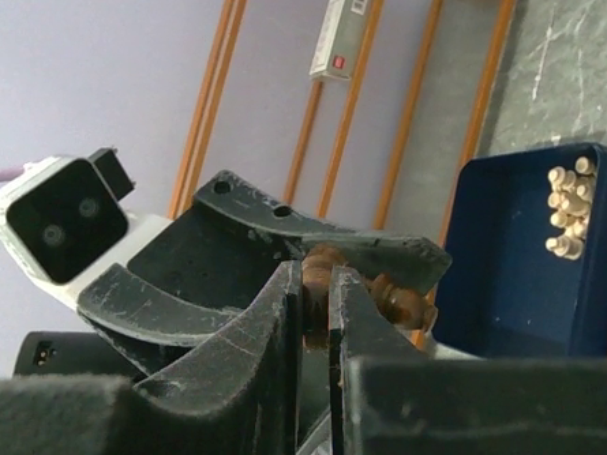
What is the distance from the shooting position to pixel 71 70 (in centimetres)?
71.6

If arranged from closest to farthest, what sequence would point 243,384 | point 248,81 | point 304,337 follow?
point 243,384
point 304,337
point 248,81

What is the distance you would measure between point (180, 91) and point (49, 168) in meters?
0.53

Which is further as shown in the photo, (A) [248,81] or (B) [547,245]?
(A) [248,81]

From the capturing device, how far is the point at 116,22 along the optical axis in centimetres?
72.6

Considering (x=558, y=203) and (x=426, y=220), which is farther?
(x=426, y=220)

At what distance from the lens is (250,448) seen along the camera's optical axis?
0.07 metres

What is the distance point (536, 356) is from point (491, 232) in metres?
0.14

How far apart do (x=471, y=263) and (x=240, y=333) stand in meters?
0.52

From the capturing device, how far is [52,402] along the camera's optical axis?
3.6 centimetres

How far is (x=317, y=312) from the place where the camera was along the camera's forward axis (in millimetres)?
151

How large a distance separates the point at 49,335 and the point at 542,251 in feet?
1.37

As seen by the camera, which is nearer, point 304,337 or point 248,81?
point 304,337

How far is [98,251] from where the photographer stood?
25.4 centimetres

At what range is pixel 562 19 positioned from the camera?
57.7cm

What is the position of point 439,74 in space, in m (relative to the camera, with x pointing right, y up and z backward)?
(0.181, 0.203, -0.765)

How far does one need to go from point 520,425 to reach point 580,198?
489mm

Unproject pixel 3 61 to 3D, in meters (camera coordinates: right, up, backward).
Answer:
(-0.342, 0.190, -0.693)

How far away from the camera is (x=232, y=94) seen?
756 millimetres

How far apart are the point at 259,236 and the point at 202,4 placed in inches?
23.68

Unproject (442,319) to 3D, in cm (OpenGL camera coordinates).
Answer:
(13.7, -9.0, -57.5)

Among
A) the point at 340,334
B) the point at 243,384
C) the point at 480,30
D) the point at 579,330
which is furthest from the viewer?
the point at 480,30

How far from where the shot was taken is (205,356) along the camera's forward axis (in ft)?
0.30
